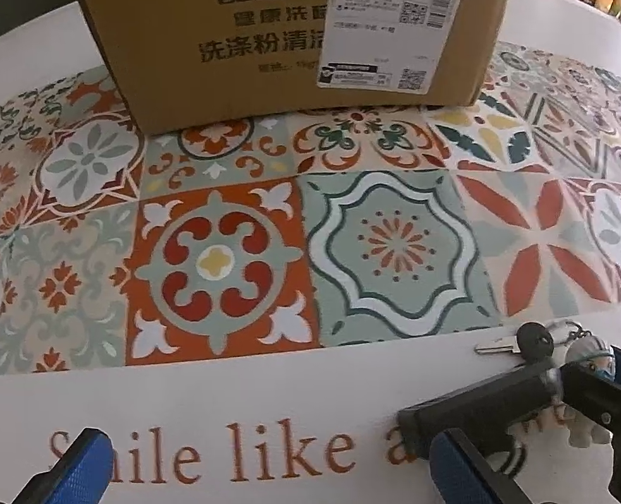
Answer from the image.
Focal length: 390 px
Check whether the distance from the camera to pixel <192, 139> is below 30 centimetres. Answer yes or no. yes
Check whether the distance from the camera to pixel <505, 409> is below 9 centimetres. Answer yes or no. no
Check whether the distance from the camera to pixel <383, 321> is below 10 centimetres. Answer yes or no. no
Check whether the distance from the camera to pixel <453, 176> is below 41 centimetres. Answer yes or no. yes
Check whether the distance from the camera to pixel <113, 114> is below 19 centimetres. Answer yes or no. no
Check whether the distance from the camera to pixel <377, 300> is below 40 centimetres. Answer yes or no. yes
